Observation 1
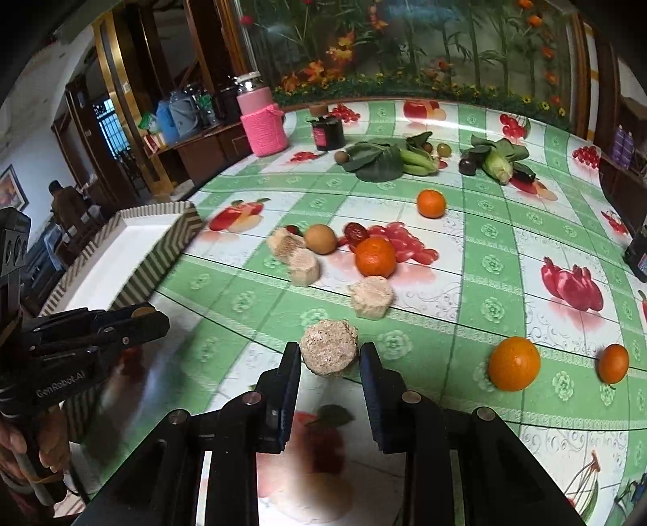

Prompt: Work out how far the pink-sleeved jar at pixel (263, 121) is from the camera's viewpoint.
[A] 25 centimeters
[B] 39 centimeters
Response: B

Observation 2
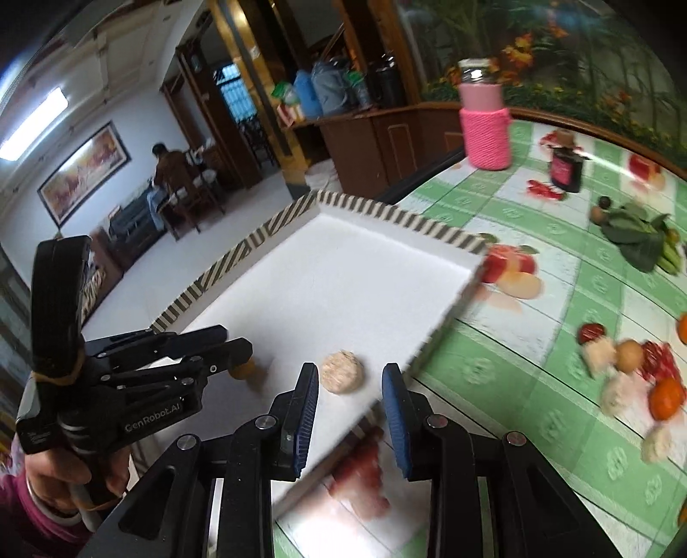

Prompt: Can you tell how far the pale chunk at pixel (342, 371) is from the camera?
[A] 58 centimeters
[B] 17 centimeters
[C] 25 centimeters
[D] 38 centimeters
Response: B

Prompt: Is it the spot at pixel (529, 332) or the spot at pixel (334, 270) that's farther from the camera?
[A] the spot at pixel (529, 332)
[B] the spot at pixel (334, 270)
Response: B

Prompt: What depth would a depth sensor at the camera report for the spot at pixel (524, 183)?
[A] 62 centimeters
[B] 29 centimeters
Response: B

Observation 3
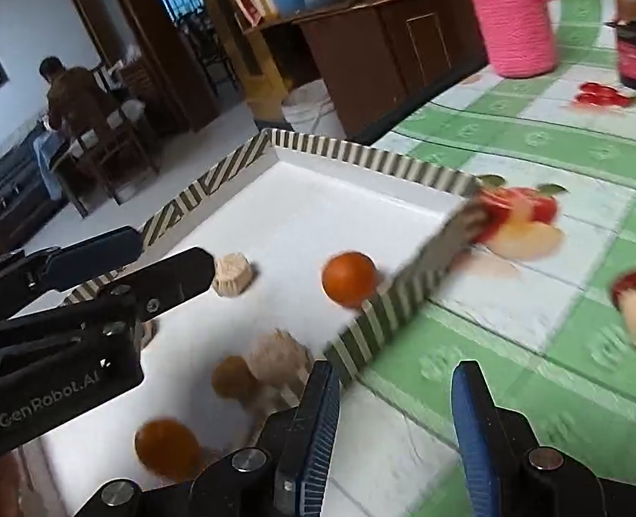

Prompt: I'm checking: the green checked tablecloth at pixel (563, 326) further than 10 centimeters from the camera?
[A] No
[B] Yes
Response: B

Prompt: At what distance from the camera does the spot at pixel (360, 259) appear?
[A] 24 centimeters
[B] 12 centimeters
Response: A

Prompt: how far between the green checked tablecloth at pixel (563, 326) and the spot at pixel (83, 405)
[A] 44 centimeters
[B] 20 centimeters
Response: B

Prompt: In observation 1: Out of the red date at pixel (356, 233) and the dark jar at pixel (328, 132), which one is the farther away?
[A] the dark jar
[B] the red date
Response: A

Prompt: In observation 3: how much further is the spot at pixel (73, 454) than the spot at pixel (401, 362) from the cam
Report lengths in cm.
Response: 3 centimeters.

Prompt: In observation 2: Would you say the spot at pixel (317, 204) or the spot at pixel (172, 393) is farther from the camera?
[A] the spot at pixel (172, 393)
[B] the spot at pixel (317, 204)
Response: B

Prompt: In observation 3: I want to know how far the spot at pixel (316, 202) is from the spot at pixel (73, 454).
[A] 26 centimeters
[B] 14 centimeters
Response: A

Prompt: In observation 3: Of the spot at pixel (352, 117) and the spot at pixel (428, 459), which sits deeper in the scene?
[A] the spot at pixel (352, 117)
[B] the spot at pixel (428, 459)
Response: A

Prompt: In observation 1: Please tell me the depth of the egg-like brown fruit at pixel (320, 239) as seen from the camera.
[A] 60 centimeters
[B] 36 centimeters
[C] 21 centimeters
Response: C

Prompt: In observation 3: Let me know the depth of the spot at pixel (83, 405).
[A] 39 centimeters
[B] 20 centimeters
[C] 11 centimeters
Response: C

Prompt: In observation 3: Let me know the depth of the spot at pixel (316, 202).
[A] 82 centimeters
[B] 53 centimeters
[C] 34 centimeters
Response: C

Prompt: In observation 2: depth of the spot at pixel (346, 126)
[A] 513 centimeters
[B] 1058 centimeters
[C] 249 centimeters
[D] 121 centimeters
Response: D

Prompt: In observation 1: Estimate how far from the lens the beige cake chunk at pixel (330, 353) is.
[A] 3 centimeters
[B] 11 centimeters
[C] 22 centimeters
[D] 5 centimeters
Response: B

